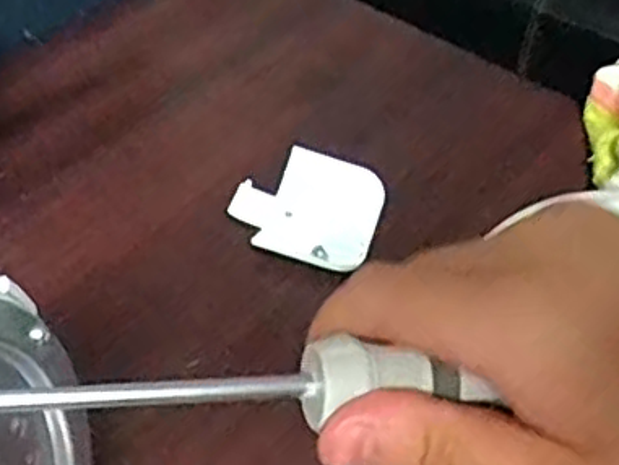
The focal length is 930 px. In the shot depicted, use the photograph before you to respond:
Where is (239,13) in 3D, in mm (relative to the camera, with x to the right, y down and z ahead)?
(-51, -161, 677)

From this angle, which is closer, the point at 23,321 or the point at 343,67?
the point at 23,321

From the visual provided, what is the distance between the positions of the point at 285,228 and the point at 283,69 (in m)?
0.156

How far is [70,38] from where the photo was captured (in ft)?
2.192

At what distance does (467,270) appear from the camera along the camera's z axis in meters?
0.209

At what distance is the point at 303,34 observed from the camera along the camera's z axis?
64.5cm

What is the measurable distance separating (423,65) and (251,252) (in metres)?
0.193

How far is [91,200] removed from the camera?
53.2 cm

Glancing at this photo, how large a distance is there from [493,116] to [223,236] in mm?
187

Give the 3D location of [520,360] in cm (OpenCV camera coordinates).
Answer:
(4.3, 2.6, 18.9)

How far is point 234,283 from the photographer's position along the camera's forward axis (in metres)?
0.488

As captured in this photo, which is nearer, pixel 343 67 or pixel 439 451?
pixel 439 451

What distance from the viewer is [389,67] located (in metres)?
0.600

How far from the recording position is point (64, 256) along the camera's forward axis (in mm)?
508

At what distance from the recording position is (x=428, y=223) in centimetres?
51.3

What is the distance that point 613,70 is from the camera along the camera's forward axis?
588 millimetres

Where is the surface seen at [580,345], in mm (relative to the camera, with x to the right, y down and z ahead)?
(54, 22, 185)

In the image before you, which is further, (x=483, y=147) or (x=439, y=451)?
(x=483, y=147)

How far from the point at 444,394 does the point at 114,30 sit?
0.522 metres

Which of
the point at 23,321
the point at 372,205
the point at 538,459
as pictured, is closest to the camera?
the point at 538,459

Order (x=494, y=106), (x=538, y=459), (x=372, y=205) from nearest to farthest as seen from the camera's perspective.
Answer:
(x=538, y=459), (x=372, y=205), (x=494, y=106)

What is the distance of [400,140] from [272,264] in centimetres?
12.6

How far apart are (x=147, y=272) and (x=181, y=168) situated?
3.28 inches
